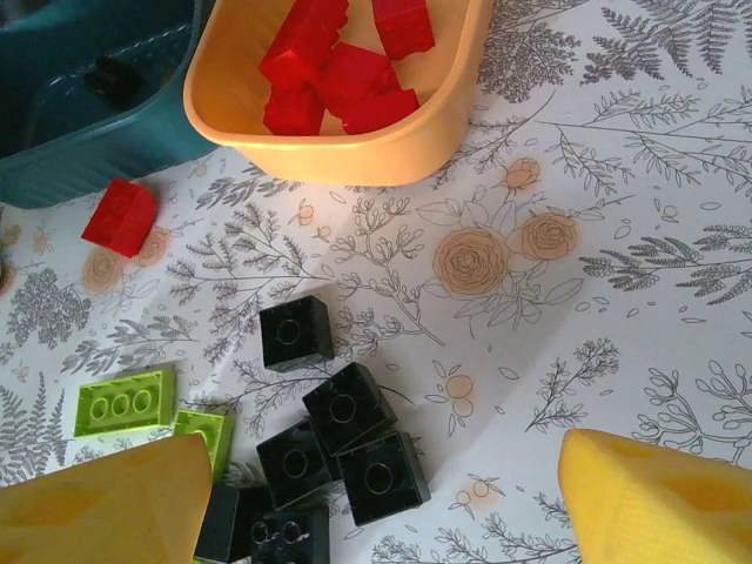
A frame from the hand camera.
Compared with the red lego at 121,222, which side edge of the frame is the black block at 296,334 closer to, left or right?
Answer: right
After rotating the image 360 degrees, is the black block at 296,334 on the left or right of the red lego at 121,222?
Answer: right
